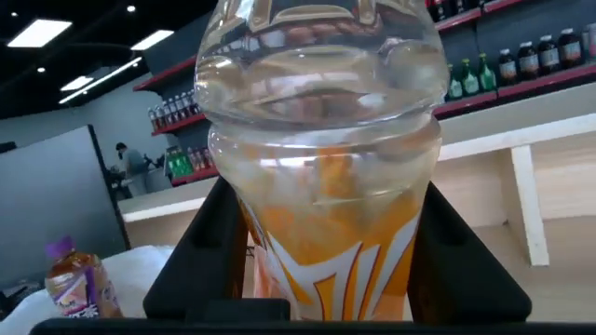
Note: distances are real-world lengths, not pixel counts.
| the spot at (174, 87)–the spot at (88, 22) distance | 1.63 m. |
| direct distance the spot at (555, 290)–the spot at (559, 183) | 0.16 m. |
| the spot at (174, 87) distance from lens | 2.02 m. |
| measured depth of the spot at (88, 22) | 2.83 m. |
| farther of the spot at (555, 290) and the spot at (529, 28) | The spot at (529, 28). |
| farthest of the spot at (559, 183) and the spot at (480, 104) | The spot at (480, 104). |
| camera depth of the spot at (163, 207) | 0.60 m. |
